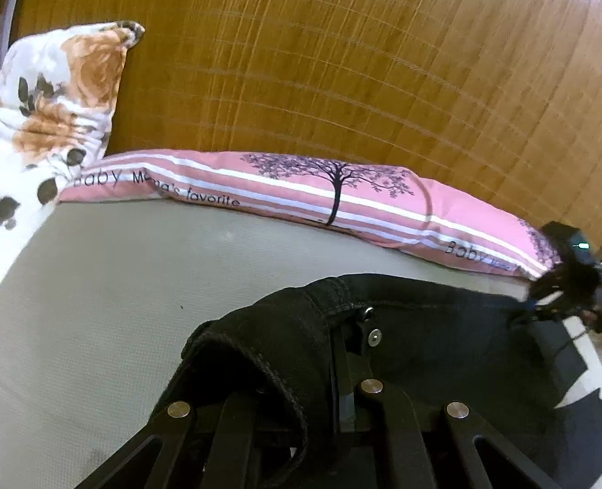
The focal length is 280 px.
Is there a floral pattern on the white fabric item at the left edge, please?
Yes, it has a floral pattern.
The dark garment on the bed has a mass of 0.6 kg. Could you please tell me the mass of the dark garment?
The dark garment has a mass of 0.6 kg.
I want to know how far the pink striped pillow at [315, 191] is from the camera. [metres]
0.354 m
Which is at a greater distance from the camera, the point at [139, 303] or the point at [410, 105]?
the point at [410, 105]
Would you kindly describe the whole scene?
A dark garment lies on a light grey-beige bed surface, with a gripper reaching in from the bottom of the view. Behind it are a pink pillow with stripes, lettering and a tree print, and a white pillow with orange flowers. A brown wood-like panel stands at the back, and another dark device is partly visible at the right.
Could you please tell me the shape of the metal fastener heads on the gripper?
Round
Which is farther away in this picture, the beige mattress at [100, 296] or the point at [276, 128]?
the point at [276, 128]
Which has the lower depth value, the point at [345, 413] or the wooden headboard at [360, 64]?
the point at [345, 413]
